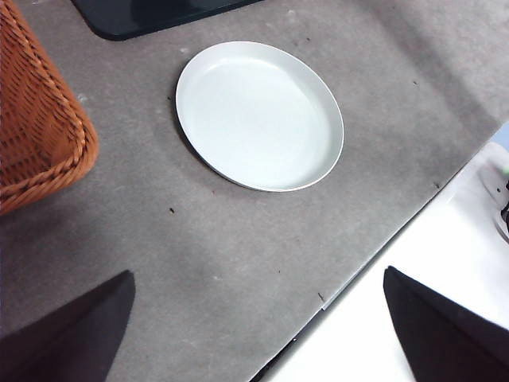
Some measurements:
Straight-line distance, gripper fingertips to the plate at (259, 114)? Roughly 29.8 cm.
